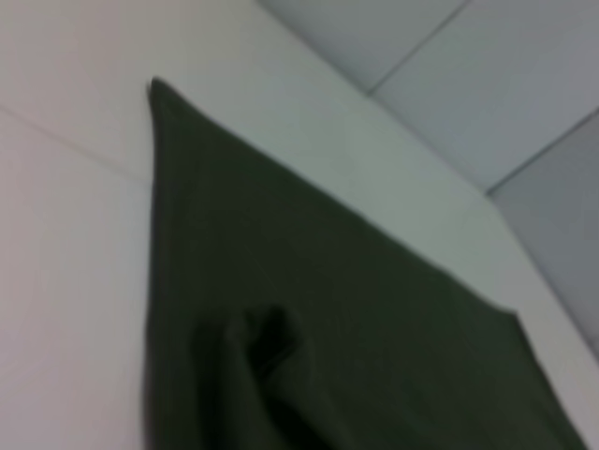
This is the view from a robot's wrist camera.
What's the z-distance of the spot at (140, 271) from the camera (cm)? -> Its depth is about 27.9 cm.
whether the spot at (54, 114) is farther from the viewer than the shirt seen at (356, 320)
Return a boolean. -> false
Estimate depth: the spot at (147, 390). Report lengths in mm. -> Roughly 234 mm from the viewpoint.
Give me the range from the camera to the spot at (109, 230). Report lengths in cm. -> Depth: 28.2 cm.
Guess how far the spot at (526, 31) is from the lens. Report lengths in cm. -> It's about 96.4 cm away.
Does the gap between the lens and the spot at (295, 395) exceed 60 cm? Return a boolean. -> false
